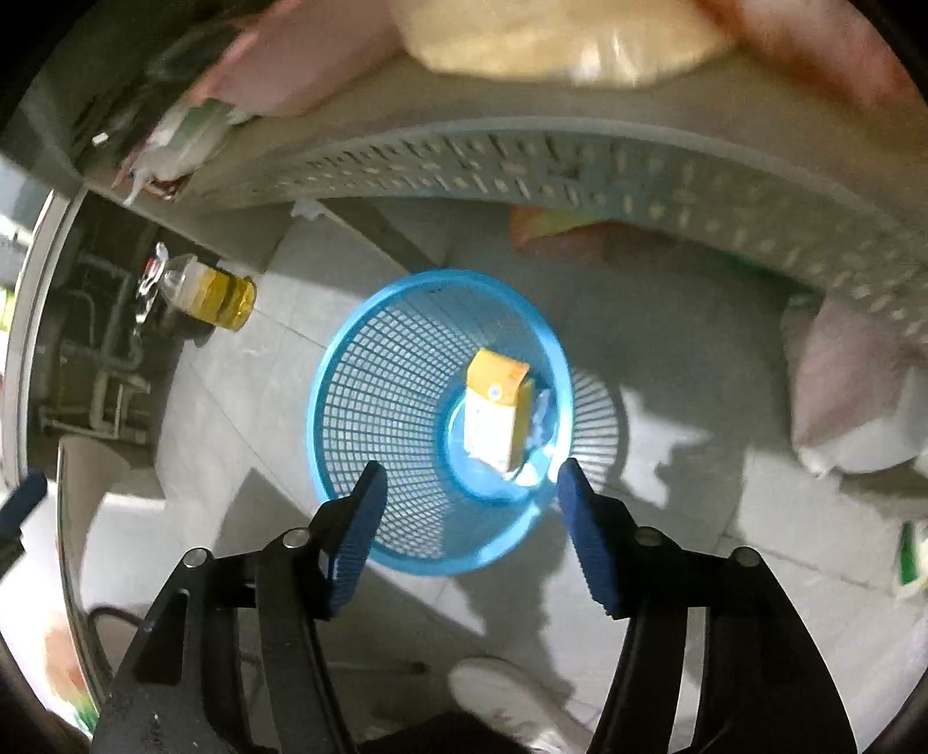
Input: What would you say the width of the carton at <495, 415> is? A rough figure will do.
Output: about 3 inches
Input: How much distance lies between the carton at <495, 415> and the plastic bag at <542, 408>, point to point? A rough figure will do.
Output: about 2 inches
